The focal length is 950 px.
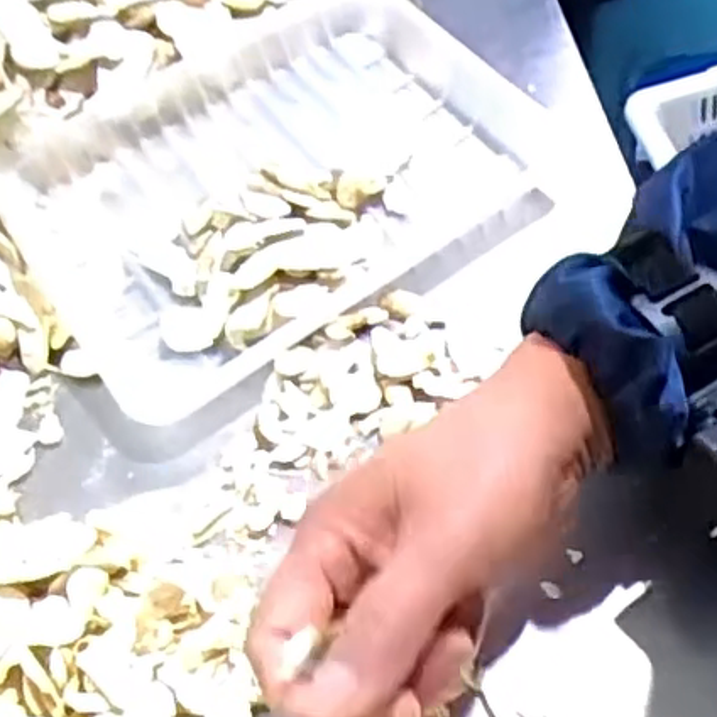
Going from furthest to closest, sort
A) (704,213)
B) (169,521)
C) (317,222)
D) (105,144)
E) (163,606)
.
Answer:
(105,144) → (317,222) → (169,521) → (163,606) → (704,213)

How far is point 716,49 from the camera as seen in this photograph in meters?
0.974

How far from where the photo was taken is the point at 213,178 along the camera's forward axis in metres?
0.522

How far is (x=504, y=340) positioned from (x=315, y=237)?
0.108 metres

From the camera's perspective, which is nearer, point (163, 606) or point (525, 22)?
point (163, 606)

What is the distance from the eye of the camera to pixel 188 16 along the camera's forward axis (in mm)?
575

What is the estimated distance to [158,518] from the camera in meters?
0.419

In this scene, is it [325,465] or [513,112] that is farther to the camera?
[513,112]

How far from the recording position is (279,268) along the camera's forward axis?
1.535 ft

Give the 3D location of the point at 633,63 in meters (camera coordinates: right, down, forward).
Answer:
(0.276, -0.297, 0.948)

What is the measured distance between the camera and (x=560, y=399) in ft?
1.009

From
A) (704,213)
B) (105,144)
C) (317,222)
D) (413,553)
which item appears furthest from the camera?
(105,144)

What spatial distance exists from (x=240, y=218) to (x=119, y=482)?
14.3 centimetres

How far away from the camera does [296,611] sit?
0.289m

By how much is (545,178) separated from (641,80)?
543 mm

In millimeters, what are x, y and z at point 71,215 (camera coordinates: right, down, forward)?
(-155, -77, 527)

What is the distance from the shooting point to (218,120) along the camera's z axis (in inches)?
21.88

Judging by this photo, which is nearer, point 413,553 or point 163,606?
point 413,553

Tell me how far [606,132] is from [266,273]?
0.199m

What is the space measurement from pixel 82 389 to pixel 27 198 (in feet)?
0.399

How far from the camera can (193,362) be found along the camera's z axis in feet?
1.545

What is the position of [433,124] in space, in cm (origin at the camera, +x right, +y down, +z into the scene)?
(4.3, -13.3, 54.1)

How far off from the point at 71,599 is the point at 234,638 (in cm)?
7.2
